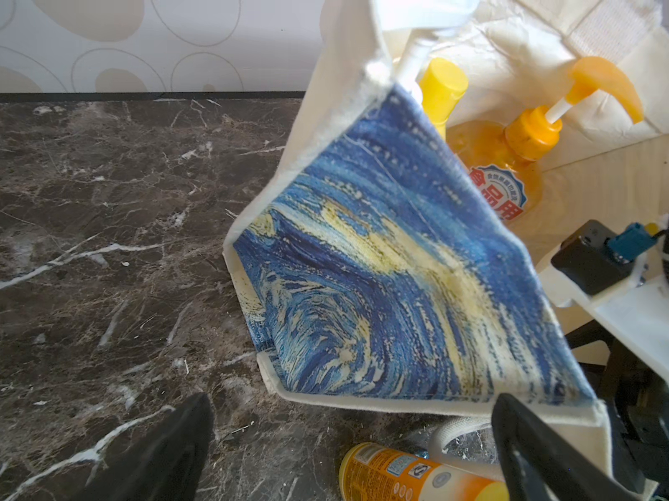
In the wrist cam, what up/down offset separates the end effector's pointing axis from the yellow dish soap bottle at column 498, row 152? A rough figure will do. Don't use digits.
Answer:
Up by five centimetres.
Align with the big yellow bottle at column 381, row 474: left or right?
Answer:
Right.
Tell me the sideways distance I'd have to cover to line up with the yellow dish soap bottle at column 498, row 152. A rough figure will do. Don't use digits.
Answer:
Right by thirteen centimetres.
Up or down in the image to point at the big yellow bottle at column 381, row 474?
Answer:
Down.
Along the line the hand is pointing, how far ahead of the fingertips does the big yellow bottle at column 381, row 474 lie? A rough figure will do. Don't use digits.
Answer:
Five centimetres.
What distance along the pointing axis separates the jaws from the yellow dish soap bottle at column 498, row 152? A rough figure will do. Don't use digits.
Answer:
Nineteen centimetres.
